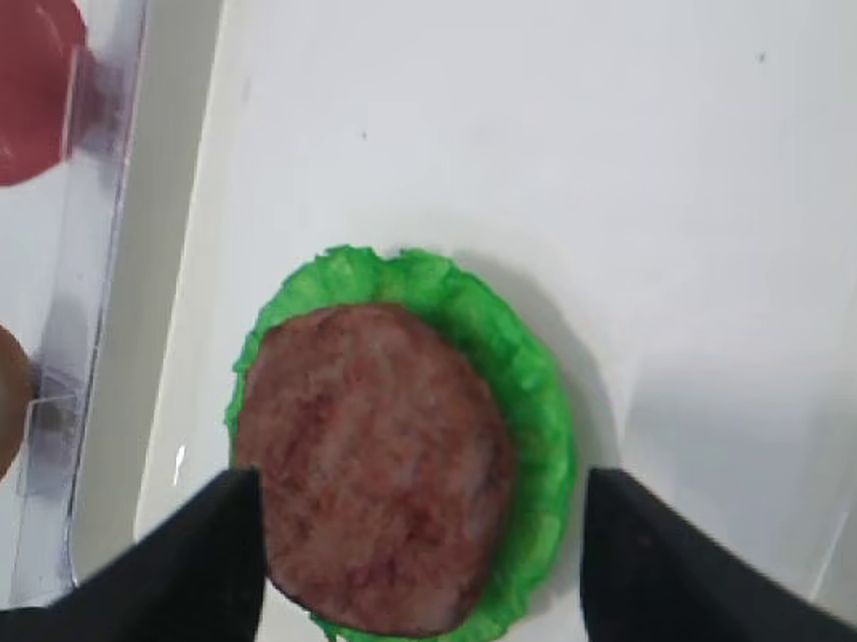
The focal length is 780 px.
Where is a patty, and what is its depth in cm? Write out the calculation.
Position in the image: (372, 428)
Edge pixels: (345, 624), (400, 306)
Size in pixels = sqrt((400 - 345)^2 + (624 - 306)^2) = 323 px
Real size ≈ 8.4 cm
Depth = focal length * real size / size in pixels = 780 * 8.4 / 323 = 20.3 cm
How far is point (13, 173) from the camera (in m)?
0.286
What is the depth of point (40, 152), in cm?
28.8
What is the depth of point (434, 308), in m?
0.216
